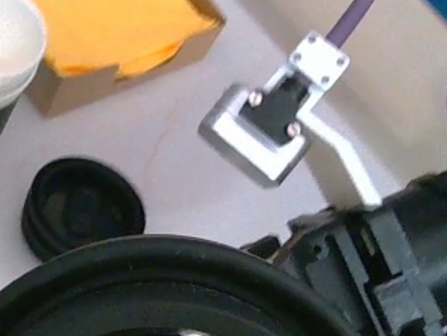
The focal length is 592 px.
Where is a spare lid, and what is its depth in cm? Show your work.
Location: (84, 216)
Endpoints: (21, 218), (132, 186)
Size in pixels = √((132 − 21)² + (218 − 186)²) = 116 px
Physical size ≈ 8.9 cm
Distance from the camera = focal length × physical size ÷ size in pixels = 592 × 8.9 ÷ 116 = 45.4 cm
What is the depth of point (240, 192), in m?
0.56
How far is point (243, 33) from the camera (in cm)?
68.3
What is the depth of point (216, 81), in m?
0.62
